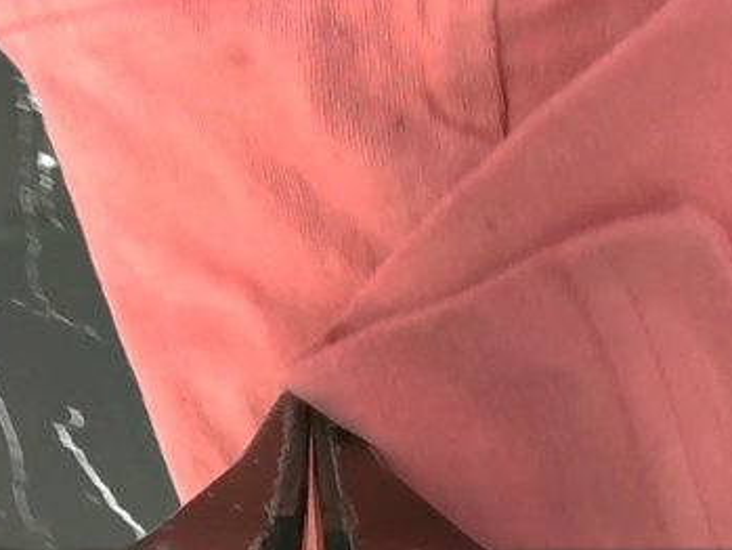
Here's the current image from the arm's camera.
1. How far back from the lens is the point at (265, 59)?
12.8 cm
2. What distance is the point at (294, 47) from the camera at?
12.6 cm
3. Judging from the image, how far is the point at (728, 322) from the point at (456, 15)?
5.5 cm
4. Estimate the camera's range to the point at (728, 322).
10.7 cm
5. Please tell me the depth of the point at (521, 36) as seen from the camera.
11.6 cm
